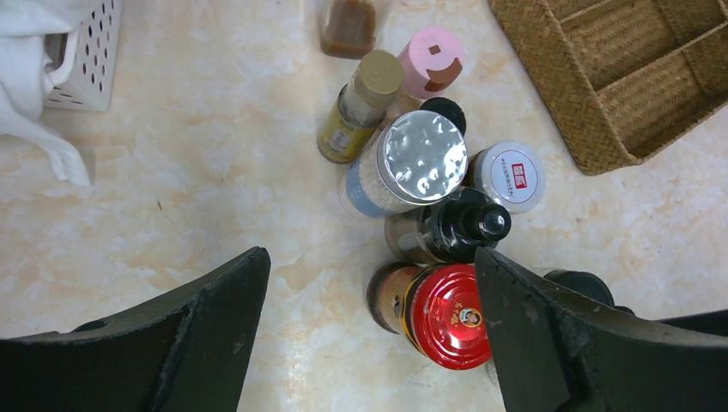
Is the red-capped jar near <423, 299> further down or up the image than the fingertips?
Down.
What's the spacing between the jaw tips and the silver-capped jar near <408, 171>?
About 8.6 cm.
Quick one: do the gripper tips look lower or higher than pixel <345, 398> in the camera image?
Higher.
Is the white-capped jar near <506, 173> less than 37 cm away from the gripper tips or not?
Yep.
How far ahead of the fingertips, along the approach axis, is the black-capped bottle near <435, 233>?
About 7.6 cm.
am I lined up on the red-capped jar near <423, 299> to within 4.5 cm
Nope.
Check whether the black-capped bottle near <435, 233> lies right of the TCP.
Yep.
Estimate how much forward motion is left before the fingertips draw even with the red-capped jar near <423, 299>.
About 2.2 cm.
